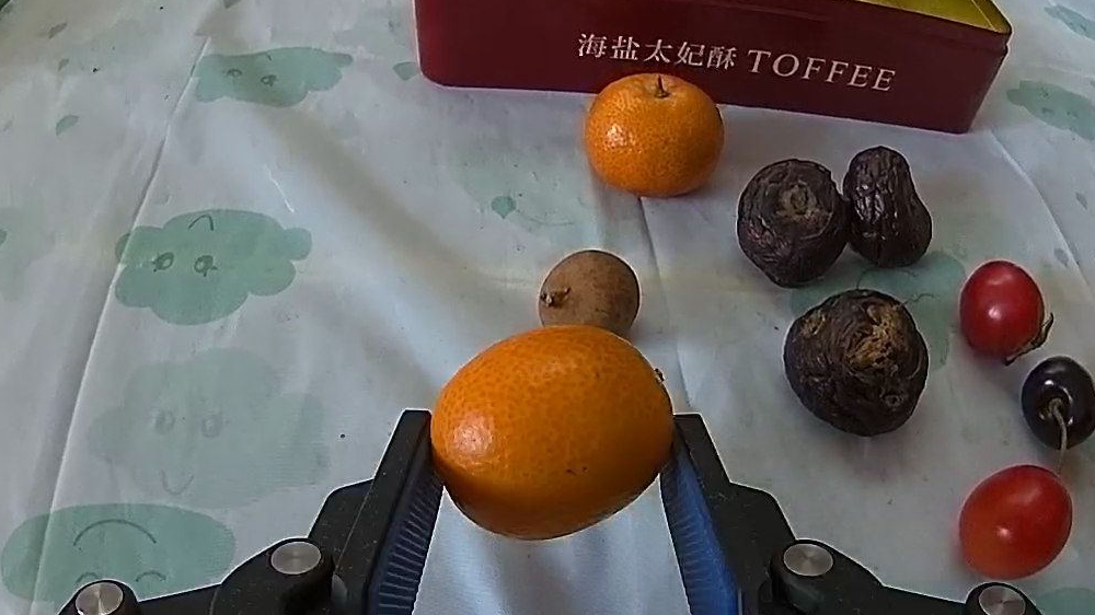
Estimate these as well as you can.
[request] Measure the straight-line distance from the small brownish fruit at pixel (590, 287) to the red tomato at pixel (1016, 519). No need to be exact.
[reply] 119 mm
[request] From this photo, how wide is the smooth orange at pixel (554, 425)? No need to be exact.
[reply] 38 mm
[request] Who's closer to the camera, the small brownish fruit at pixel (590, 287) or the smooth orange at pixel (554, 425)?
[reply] the smooth orange
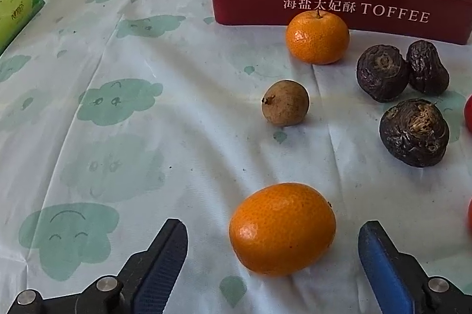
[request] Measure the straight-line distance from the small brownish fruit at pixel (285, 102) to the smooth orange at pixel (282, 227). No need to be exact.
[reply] 70 mm
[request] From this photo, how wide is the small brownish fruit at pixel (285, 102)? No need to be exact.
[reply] 25 mm
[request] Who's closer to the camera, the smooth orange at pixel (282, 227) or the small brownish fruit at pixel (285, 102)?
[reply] the smooth orange
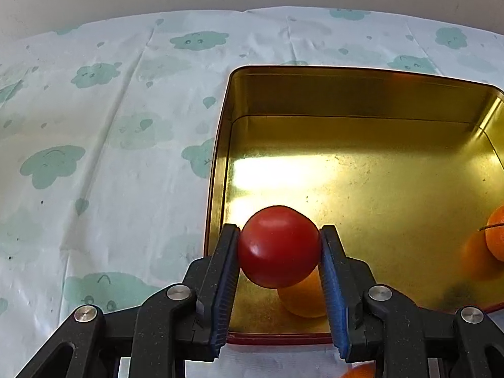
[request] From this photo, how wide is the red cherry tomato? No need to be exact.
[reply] 29 mm
